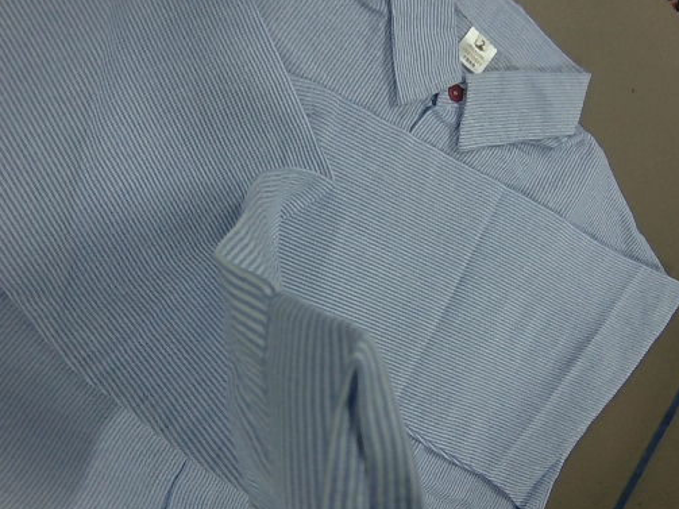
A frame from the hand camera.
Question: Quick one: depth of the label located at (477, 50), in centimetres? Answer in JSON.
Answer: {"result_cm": 43.3}

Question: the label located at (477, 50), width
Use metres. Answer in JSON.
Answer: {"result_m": 0.024}

